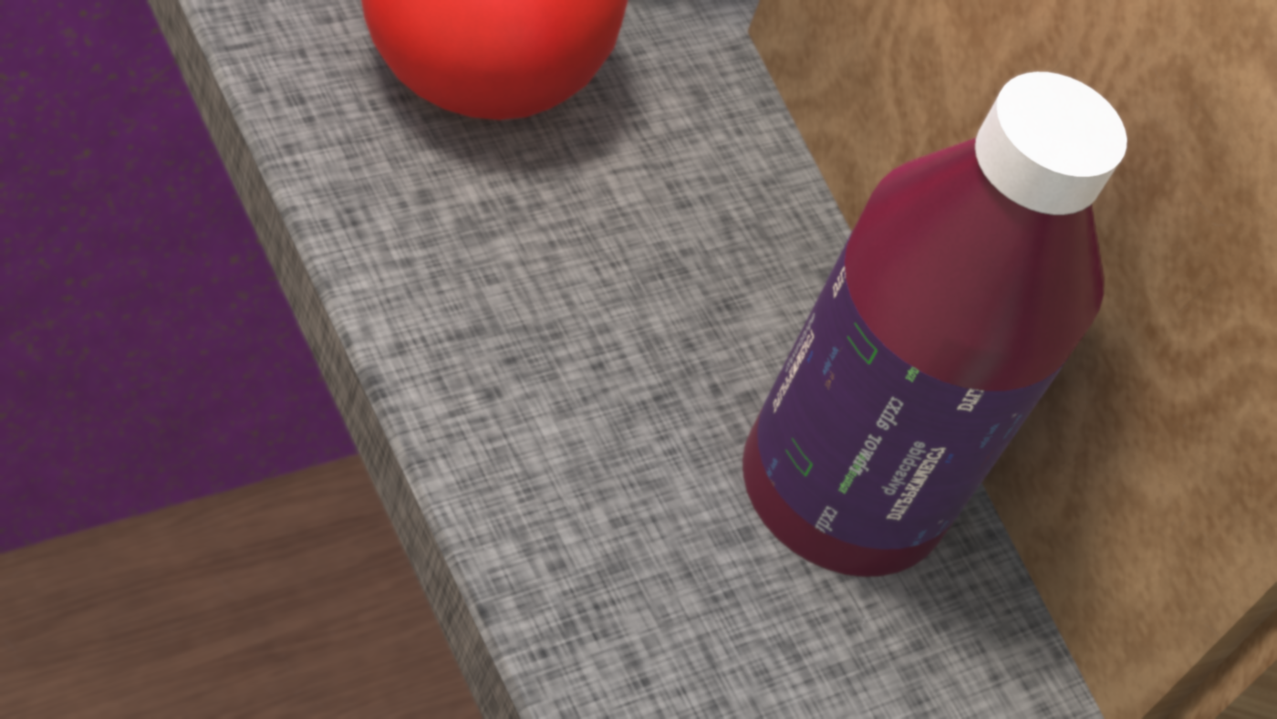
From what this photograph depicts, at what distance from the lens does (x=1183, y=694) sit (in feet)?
1.701

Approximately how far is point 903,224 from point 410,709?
1110 mm

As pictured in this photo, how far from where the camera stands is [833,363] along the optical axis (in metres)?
0.496

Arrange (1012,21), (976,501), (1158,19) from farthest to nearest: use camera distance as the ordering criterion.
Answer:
(976,501) > (1012,21) > (1158,19)

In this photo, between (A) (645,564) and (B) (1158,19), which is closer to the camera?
(B) (1158,19)

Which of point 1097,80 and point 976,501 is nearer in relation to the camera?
point 1097,80

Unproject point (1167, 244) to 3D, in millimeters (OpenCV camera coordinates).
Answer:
(125, -27, 482)

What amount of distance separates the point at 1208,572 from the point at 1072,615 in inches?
2.42

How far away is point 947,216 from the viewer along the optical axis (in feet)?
1.506

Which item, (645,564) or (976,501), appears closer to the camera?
(645,564)

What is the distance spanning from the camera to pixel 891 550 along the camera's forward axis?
1.757 feet

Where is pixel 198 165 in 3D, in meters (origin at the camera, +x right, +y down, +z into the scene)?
(-0.268, -0.118, 1.245)

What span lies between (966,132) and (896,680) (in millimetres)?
148

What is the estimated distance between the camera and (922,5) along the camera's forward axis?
562 millimetres

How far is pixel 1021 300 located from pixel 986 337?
1.1 cm

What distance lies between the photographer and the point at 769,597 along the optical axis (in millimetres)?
535

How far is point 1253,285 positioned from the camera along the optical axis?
457 millimetres

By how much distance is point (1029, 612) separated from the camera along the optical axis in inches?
21.73

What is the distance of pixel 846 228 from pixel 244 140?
0.590 ft

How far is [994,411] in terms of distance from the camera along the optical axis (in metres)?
0.485

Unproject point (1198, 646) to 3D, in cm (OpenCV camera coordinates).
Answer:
(13.6, 7.0, 49.7)

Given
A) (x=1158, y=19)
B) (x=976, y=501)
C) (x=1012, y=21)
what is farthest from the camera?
(x=976, y=501)

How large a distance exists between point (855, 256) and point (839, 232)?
0.136m
